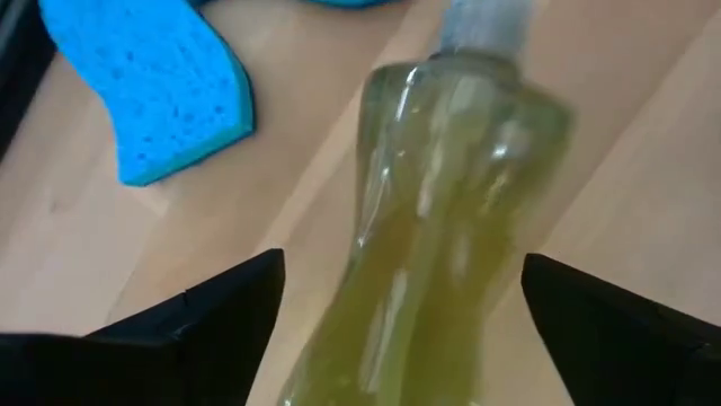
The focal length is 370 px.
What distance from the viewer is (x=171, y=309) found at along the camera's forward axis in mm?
68

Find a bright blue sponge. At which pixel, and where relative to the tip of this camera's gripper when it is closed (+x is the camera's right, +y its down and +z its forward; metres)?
(158,84), offset (-0.101, -0.074, 0.051)

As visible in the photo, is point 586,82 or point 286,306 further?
point 286,306

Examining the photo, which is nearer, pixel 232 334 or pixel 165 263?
pixel 232 334

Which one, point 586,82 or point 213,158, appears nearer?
point 586,82

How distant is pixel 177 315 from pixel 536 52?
0.508 ft

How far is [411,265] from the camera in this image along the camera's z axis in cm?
14.5

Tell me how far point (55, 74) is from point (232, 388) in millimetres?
207

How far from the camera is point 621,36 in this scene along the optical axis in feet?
0.46

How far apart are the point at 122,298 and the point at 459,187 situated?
172 millimetres

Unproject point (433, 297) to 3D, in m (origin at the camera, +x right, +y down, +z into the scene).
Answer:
(0.028, 0.036, 0.145)

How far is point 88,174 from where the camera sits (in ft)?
0.61

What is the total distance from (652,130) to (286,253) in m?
0.16

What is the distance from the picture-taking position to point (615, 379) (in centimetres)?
7.0

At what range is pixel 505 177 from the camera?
141 mm

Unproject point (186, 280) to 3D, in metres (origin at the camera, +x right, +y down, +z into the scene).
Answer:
(-0.086, 0.035, 0.175)

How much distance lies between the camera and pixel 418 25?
6.12 inches

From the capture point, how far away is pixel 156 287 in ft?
0.58
